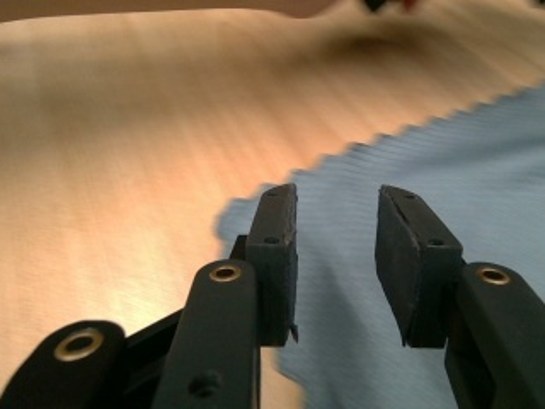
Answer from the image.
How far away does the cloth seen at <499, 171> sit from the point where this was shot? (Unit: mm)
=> 147 millimeters
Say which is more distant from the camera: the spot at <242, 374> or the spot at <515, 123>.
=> the spot at <515, 123>
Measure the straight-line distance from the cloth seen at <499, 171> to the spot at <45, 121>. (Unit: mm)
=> 207 millimeters
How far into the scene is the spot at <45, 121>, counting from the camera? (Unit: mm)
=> 184 millimeters
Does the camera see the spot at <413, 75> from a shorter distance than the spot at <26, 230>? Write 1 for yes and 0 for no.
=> 0
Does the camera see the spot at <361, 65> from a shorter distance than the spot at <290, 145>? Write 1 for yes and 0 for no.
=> 0
